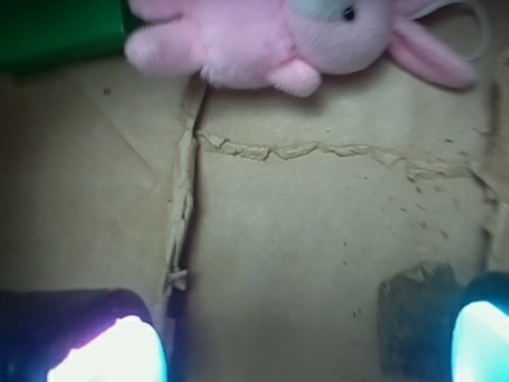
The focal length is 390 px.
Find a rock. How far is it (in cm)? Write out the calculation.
Location: (417, 317)
Endpoints: (406, 375), (425, 262)
Size in the image = sqrt((425 - 406)^2 + (375 - 262)^2) = 115 px
Real size ≈ 4.0 cm
Depth = focal length * real size / size in the image = 390 * 4.0 / 115 = 13.6 cm
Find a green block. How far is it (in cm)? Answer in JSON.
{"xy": [54, 4], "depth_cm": 13.1}
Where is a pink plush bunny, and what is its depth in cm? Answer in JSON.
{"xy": [291, 11], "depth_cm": 10.8}
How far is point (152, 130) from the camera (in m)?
0.150
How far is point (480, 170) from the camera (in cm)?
13.6
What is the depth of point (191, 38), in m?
0.113
